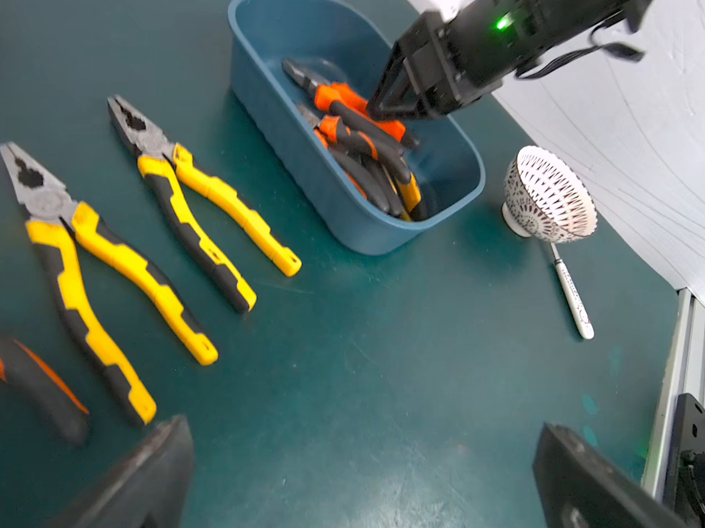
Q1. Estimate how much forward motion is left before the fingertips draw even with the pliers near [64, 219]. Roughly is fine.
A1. 5in

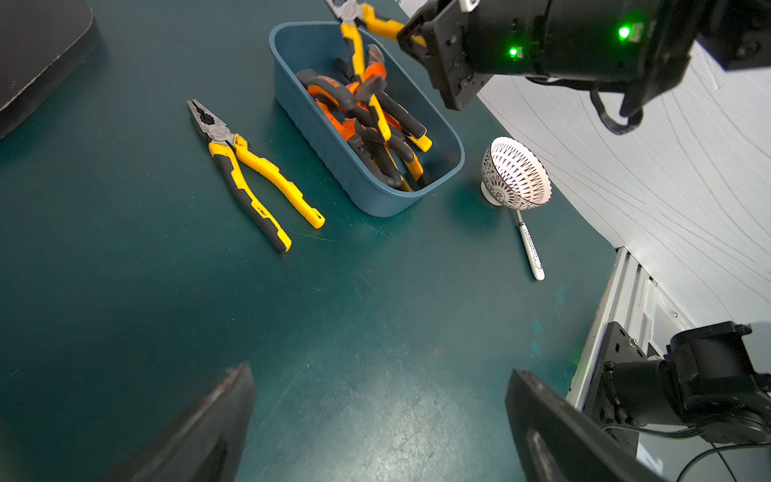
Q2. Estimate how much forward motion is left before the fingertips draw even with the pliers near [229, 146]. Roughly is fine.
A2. 8in

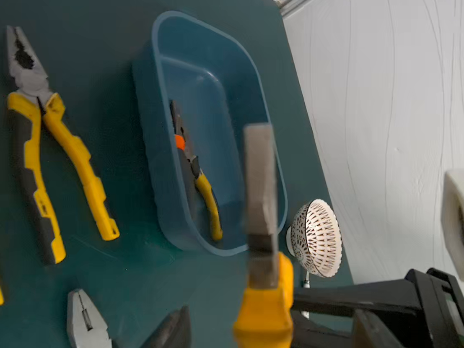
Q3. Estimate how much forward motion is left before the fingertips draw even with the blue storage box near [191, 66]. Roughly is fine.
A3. 13in

